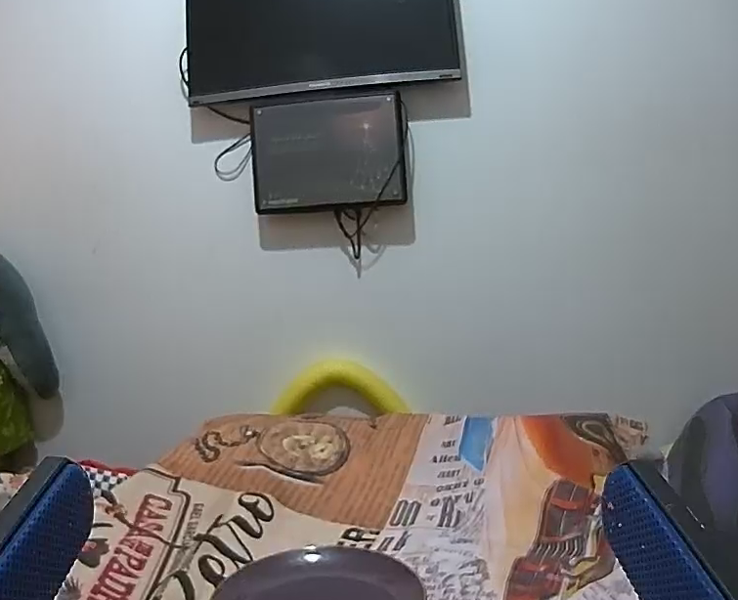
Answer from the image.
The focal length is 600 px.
Q: Give me the range from the camera to point <587, 265>. No need to be exact.
A: approximately 1.5 m
Q: What's the depth to point <59, 19>? No need to be exact.
A: approximately 1.6 m
Q: Let me know the depth of point <712, 228>. No need to be exact.
A: approximately 1.5 m
Q: How far back from the lens is point <249, 157>? No need to be exact.
A: approximately 1.6 m
Q: distance camera point <178, 240>
No need to be exact.
A: approximately 1.6 m
Q: If I drew a straight line from point <191, 95> to point <209, 207>, how long would it be? No need to be exact.
A: approximately 0.3 m
Q: What's the distance to point <191, 95> from the camera position? No need to be exact.
A: approximately 1.5 m
